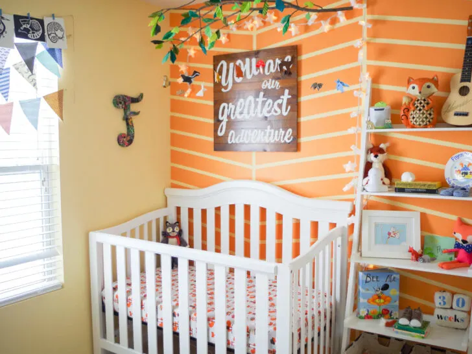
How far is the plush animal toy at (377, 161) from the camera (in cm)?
226.0
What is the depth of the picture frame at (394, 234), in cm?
219.9
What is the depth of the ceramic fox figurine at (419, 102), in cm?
203.5
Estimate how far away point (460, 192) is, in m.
1.945
